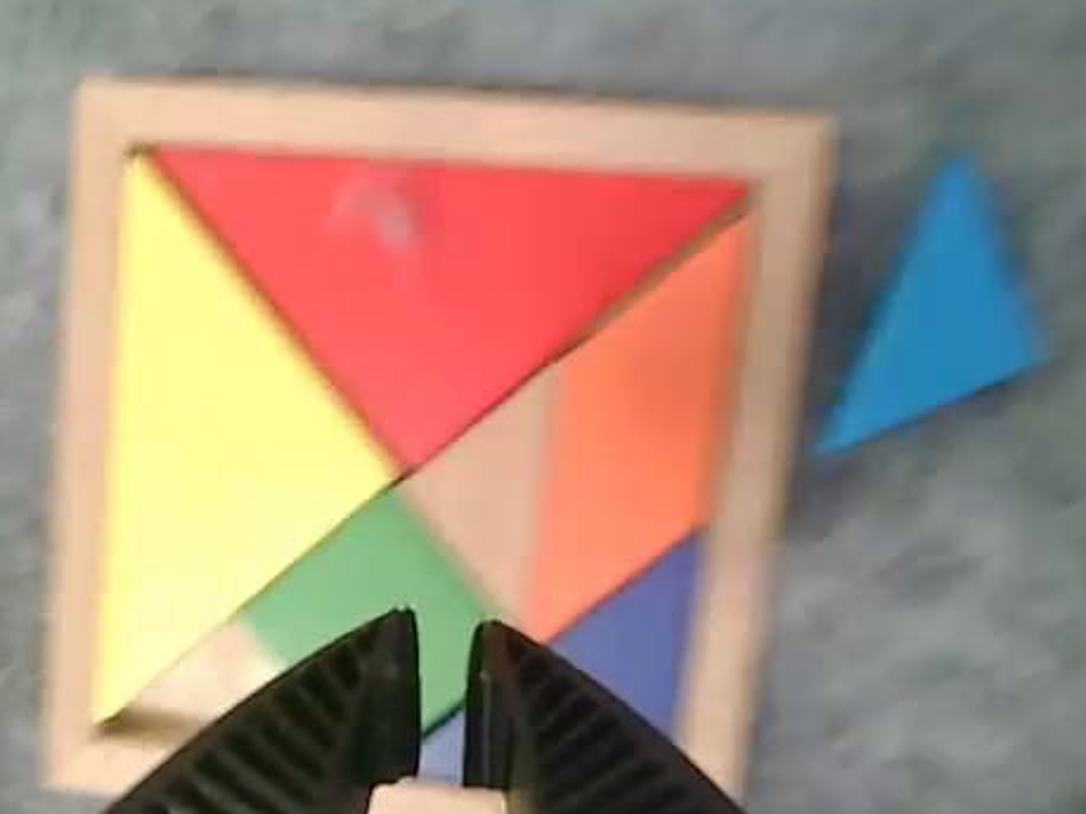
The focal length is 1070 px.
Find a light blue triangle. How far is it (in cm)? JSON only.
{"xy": [933, 304], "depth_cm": 16.2}
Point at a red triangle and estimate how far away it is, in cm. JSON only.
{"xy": [438, 278], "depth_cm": 17.1}
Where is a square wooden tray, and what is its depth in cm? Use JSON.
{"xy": [438, 124], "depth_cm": 16.8}
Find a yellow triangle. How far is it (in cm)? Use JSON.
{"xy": [211, 446], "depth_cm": 18.3}
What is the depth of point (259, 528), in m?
0.183
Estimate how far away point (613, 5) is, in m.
0.170
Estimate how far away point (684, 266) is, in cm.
16.4
